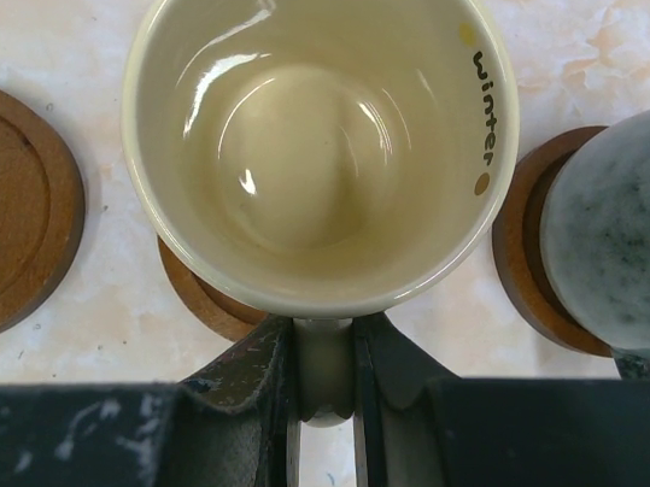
depth reading for pixel <171, 339> ... 0.200 m
farther from camera (pixel <234, 283> vs pixel <128, 219>) ... Pixel <128, 219>
closer to camera (pixel <470, 267> vs pixel <18, 486>) ... Pixel <18, 486>
